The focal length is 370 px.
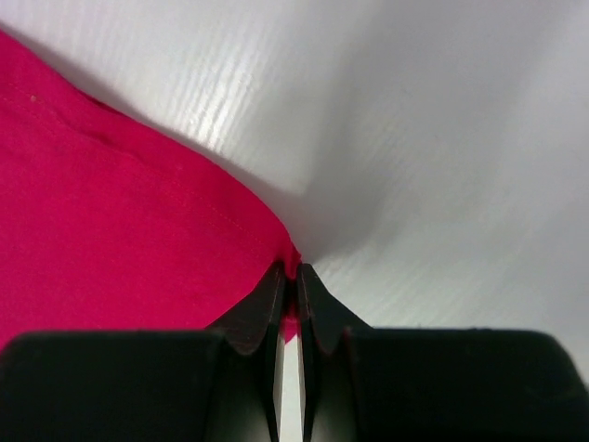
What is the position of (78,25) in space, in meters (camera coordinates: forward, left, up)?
(0.116, 0.070, 0.063)

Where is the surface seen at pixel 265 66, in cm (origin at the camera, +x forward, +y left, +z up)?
(11.9, 1.0, 5.1)

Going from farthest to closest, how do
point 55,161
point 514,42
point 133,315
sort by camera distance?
point 133,315 > point 55,161 > point 514,42

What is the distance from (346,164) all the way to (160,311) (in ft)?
0.349

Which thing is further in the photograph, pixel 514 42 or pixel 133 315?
pixel 133 315

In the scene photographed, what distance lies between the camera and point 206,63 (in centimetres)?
12.0

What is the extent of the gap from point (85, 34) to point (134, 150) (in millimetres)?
39

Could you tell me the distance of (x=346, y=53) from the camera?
0.382ft

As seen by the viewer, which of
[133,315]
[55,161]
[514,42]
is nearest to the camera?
[514,42]

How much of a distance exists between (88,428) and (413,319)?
153 millimetres

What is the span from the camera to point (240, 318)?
0.285 ft

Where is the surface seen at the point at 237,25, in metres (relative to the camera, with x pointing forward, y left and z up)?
(0.114, 0.018, 0.062)

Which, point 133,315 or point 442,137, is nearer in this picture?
point 442,137

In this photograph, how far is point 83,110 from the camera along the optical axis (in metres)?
0.125

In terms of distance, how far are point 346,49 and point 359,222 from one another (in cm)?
6.2

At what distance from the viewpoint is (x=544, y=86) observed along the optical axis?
117 millimetres

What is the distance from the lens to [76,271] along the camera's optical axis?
0.159 m

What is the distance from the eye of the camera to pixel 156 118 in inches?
5.06

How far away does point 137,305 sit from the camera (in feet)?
0.544

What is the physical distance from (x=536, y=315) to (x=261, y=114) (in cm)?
14.4

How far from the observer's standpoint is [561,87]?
0.117 meters

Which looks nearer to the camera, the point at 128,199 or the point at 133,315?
the point at 128,199
